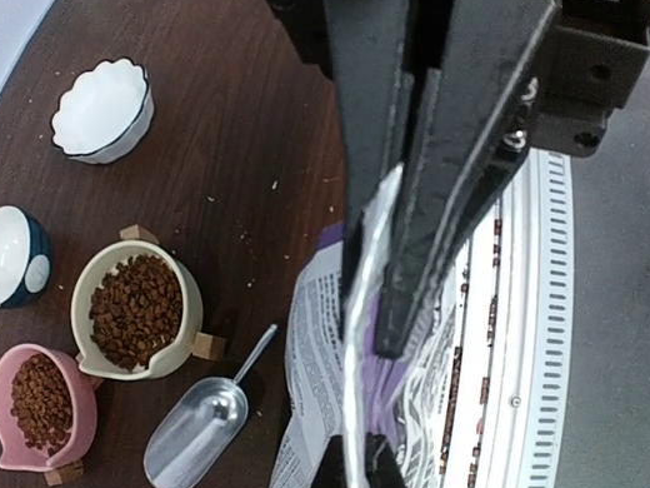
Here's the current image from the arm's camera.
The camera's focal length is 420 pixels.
Prompt: Estimate depth: the surface at (324, 143). (in cm) Answer in JSON.
Response: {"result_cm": 43.3}

Prompt: Along the viewing direction, how far away is the surface at (71, 441) (cm)? Answer in JSON.
Response: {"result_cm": 31.1}

Prompt: I need to know if the surface at (256, 448) is closer than 20 cm to the camera. Answer in JSON.
Response: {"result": false}

